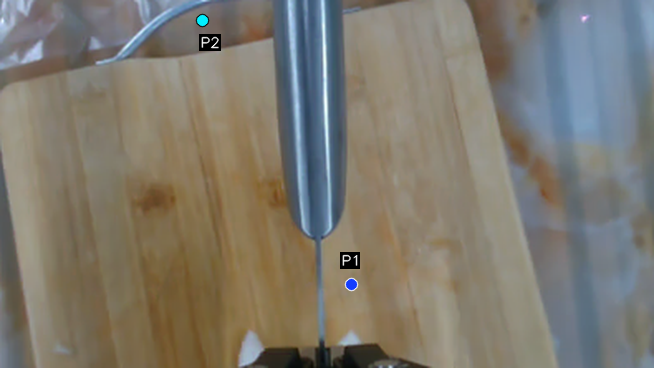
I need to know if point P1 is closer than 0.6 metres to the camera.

Yes

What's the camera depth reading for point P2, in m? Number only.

0.378

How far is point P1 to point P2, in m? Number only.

0.152

